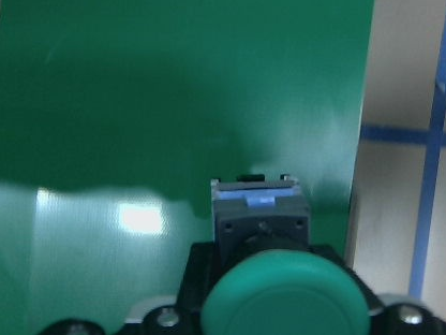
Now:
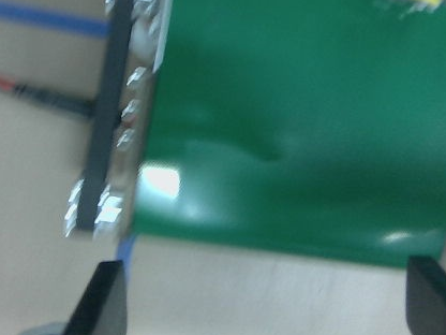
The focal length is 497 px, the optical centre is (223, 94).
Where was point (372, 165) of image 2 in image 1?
hidden
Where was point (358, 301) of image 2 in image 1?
out of view
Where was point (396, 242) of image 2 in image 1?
hidden
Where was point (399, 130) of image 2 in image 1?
hidden
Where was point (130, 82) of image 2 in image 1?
out of view
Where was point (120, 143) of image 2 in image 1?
out of view
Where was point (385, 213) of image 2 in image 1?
hidden
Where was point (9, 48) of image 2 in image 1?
out of view
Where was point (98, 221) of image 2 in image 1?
out of view
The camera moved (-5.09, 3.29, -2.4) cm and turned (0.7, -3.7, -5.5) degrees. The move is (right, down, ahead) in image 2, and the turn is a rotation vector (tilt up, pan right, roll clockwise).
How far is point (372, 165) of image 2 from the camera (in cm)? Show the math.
Same point in image 1: hidden, so can't triangulate
Depth by eye ~ 23.2 cm
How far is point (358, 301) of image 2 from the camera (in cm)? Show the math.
Same point in image 1: out of view, so can't triangulate
Depth by eye ~ 31.6 cm
